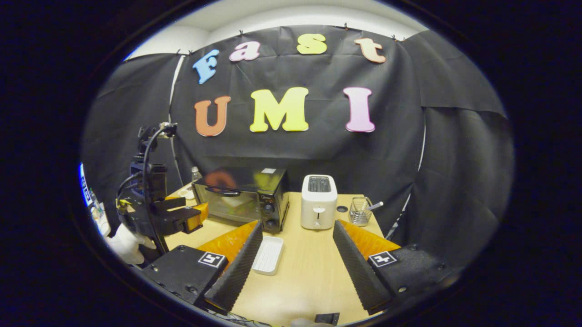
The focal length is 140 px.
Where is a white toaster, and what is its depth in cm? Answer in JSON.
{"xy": [318, 190], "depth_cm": 52.4}
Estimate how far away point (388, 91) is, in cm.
58.8
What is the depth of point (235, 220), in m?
0.50
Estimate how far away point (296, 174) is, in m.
0.84
